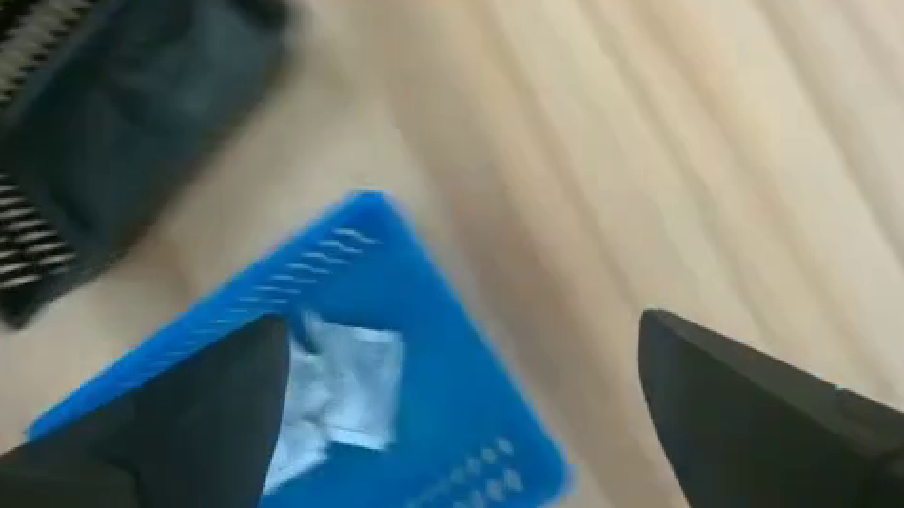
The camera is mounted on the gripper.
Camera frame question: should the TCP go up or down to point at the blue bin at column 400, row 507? down
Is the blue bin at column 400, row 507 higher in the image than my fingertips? no
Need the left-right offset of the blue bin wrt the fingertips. 1.6 cm left
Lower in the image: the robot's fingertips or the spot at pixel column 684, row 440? the spot at pixel column 684, row 440
